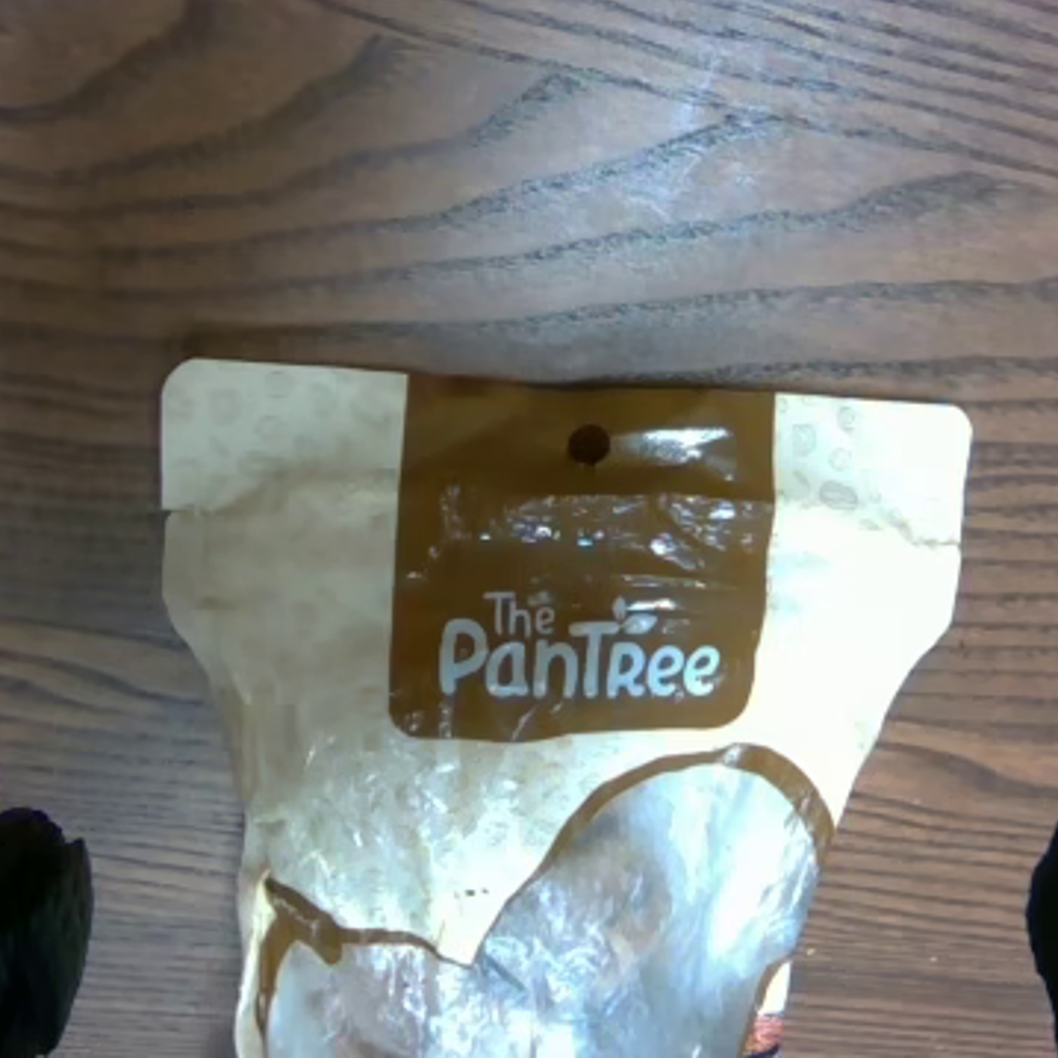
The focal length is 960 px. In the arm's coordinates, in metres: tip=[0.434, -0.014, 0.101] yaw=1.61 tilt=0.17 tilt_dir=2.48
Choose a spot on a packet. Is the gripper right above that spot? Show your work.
Packet: at (561, 605)
Going straight down, the gripper lands at: (475, 573)
Gap right in the image ≈ 0.016 m
Gap up in the image ≈ -0.006 m
Image right, in the arm's axes = (cos(yaw), sin(yaw)) = (cos(1.61), sin(1.61)) = (-0.039, 0.999)
Image up, in the arm's axes = (-sin(yaw), cos(yaw)) = (-0.999, -0.039)
Move = gap right × image right + gap up × image up = 0.016 × (-0.039, 0.999) + (-0.006) × (-0.999, -0.039) = (0.005, 0.016) m
New position = tip + move = (0.434, -0.014) + (0.005, 0.016) = (0.439, 0.002) m
Distance to move = √(0.005² + 0.016²) = 0.017 m
Lined up (within 0.02 m)? 0.017 < 0.02, so yes
